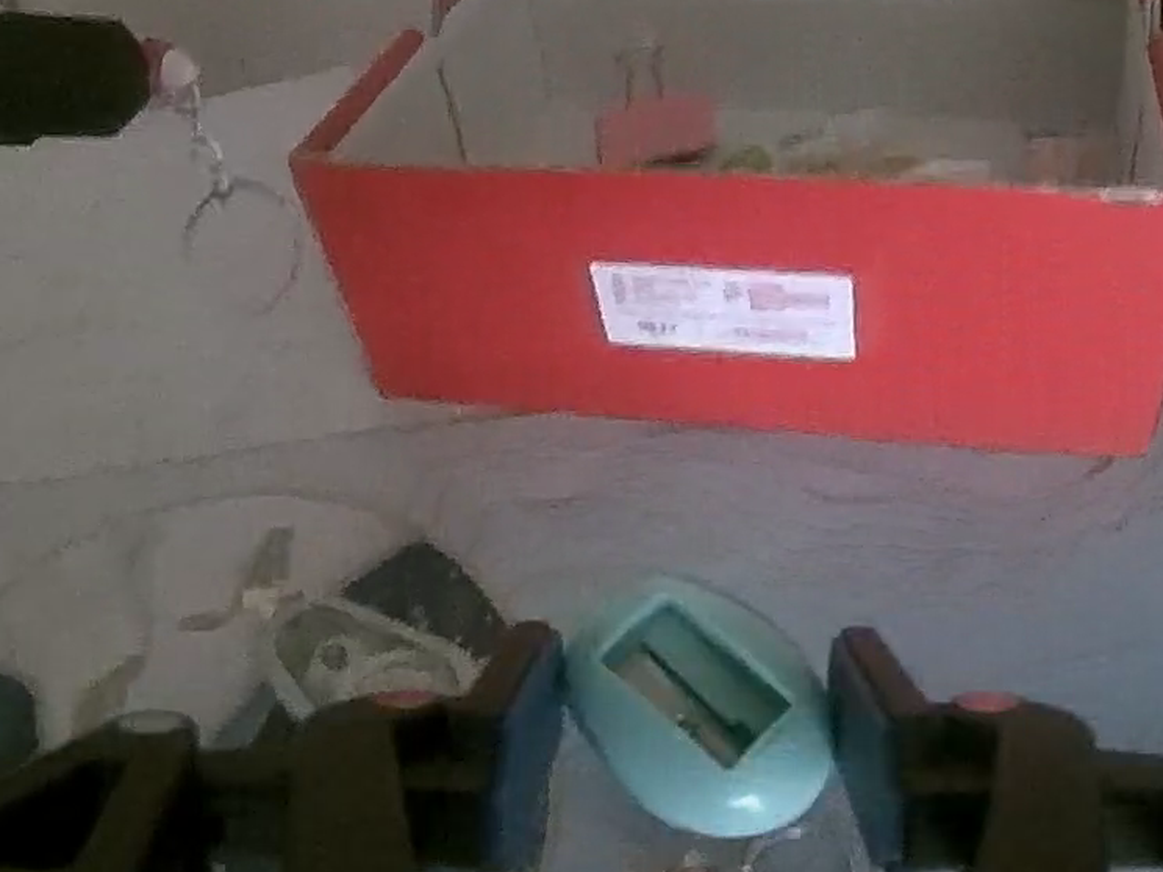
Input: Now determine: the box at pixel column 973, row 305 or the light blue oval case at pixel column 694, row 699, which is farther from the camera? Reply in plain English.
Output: Of the box at pixel column 973, row 305 and the light blue oval case at pixel column 694, row 699, the one farther from the camera is the box.
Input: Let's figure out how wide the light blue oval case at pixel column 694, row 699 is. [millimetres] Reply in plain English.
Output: A gripper closing on the light blue oval case at pixel column 694, row 699 needs an opening of about 29 mm.
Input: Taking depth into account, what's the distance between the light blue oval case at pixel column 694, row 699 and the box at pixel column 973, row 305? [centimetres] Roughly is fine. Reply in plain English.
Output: The straight-line distance between the light blue oval case at pixel column 694, row 699 and the box at pixel column 973, row 305 is 20 cm.
